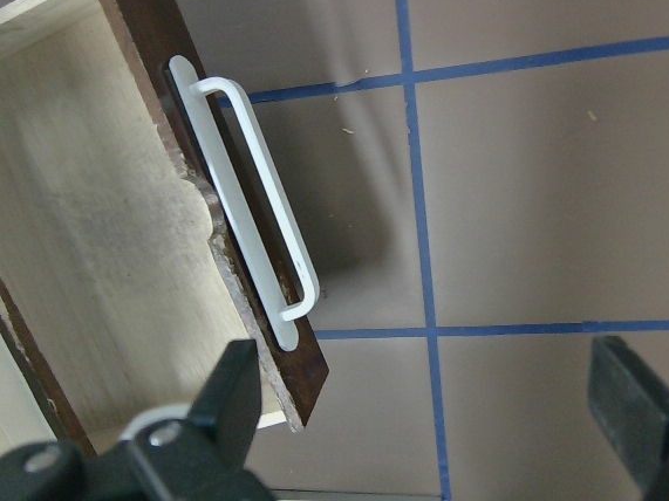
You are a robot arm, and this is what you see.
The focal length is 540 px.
object length the handle	16.3 cm
